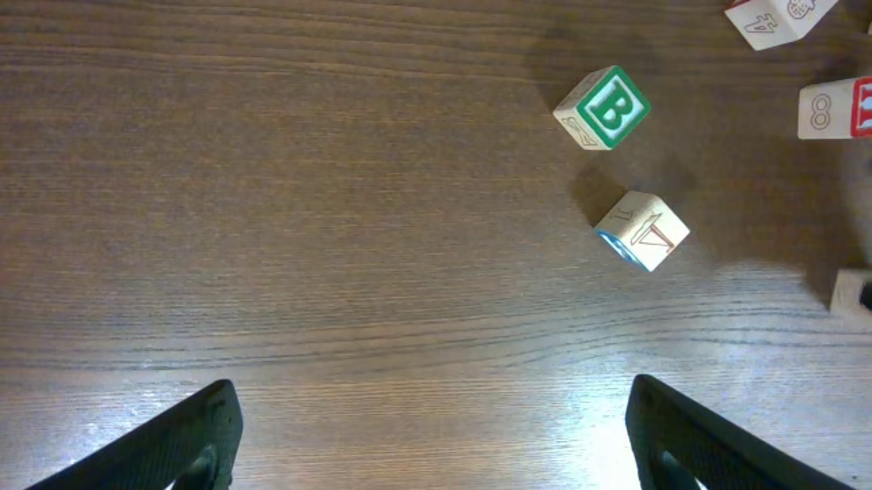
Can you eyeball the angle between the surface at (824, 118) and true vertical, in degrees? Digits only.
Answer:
1
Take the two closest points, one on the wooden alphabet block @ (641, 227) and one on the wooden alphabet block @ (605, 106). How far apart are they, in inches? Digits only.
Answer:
1.4
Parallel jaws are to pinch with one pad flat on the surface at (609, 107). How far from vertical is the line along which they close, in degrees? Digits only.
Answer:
2
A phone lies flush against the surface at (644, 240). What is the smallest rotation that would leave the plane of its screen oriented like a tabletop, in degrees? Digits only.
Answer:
1
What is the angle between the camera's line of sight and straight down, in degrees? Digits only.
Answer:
13
